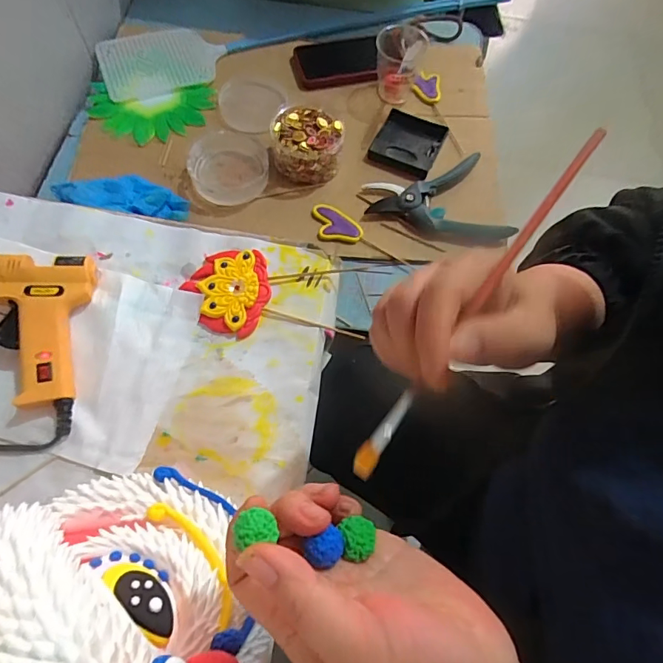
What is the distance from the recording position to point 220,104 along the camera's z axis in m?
0.686

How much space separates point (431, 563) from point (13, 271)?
368 mm

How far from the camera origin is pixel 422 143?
69.1cm

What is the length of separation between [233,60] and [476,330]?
71.5cm

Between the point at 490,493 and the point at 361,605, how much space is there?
22.1 centimetres

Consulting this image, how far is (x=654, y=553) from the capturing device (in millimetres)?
190

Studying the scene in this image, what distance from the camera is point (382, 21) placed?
810mm

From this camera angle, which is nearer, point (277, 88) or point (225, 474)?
point (225, 474)

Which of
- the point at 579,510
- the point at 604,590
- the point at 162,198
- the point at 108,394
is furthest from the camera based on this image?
the point at 162,198

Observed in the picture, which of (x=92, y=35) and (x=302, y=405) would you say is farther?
(x=92, y=35)

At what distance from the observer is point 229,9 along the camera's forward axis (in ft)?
2.742

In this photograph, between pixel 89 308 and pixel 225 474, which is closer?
pixel 225 474

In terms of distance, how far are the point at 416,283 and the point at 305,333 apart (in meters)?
0.181

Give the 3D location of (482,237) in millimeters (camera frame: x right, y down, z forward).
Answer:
(201, -124, 621)

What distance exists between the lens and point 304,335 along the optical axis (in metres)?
0.398

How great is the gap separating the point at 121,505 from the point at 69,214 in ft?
0.907

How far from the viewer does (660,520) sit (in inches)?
7.66

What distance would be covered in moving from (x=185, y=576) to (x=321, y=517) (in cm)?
10.6

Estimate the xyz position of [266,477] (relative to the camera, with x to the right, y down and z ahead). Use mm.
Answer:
(-49, 110, 352)

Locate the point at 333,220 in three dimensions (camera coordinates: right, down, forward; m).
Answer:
(0.002, -0.148, 0.625)

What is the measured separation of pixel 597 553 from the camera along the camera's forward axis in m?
0.209

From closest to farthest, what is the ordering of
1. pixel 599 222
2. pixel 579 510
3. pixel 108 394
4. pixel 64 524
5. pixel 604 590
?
1. pixel 604 590
2. pixel 579 510
3. pixel 64 524
4. pixel 599 222
5. pixel 108 394

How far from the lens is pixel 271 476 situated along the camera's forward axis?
352 millimetres
